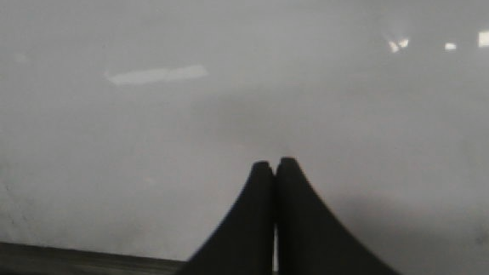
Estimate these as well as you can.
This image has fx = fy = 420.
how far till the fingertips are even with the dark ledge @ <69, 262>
Roughly 10.5 cm ahead of the tips.
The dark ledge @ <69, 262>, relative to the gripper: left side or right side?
Left!
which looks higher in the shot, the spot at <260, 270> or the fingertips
The fingertips are higher in the shot.
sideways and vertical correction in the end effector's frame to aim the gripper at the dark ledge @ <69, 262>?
It's 12.6 cm to the left and 12.5 cm down.
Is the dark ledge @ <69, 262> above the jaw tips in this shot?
No.
